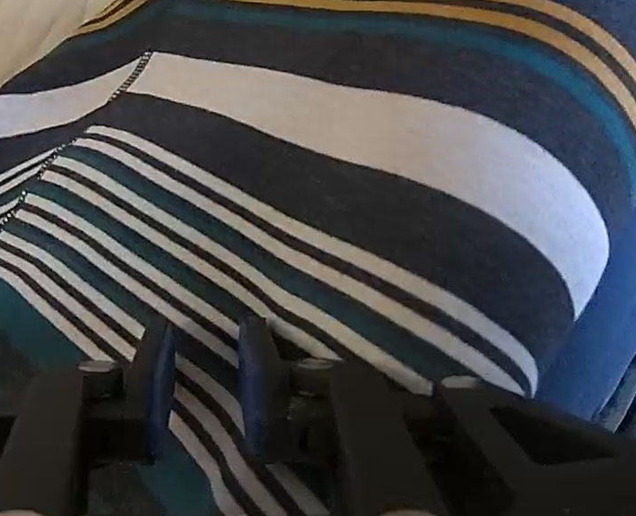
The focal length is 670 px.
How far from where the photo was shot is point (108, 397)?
0.095 meters

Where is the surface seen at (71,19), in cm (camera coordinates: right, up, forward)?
(-17.1, 16.7, 43.1)

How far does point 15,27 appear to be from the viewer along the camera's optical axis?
431mm

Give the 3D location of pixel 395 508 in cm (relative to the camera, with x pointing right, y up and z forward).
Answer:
(0.8, -2.5, 6.5)

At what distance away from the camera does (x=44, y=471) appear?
6.7 cm

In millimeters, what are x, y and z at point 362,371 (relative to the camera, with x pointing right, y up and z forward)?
(7, -17, 100)

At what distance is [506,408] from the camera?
8.8cm

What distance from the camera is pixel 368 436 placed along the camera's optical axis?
0.080m

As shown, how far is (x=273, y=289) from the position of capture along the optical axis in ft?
0.463

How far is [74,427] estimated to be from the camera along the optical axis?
77 mm

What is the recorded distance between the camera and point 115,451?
0.091m

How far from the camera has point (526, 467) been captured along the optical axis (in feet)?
0.233
